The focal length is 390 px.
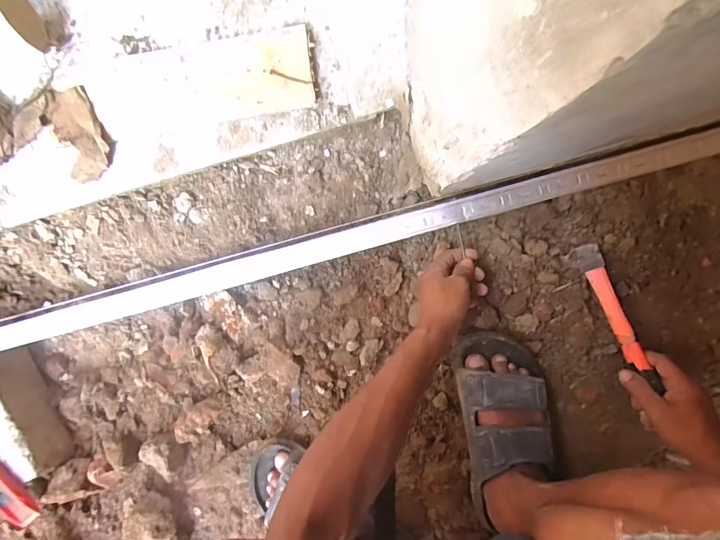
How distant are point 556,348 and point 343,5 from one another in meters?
0.51

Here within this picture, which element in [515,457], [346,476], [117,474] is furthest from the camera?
[117,474]

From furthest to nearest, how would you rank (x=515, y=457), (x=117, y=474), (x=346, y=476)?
1. (x=117, y=474)
2. (x=515, y=457)
3. (x=346, y=476)

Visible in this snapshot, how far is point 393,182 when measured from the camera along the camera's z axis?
492mm

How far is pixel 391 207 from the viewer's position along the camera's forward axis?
1.689 feet

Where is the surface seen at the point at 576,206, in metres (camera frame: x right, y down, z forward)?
(0.289, -0.084, 0.514)

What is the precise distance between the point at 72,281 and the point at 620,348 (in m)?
0.75

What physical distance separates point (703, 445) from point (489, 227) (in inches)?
13.14

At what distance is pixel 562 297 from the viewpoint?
1.718 feet

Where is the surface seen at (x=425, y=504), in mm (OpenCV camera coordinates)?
(94, 339, 557)

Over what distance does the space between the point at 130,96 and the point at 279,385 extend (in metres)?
0.42

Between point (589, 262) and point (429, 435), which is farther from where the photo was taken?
point (429, 435)

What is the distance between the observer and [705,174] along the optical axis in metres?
0.50

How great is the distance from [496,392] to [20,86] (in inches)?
27.83

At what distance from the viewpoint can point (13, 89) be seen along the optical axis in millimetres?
483

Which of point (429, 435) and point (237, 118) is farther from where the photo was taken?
point (429, 435)

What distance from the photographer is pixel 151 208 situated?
0.50 m

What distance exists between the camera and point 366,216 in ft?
1.68

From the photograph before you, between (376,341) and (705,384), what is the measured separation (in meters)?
0.43

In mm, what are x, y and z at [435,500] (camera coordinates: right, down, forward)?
(105, 323, 540)

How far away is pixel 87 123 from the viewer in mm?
463

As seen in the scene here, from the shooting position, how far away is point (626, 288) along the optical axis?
20.19 inches

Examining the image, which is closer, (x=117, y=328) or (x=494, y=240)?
(x=494, y=240)
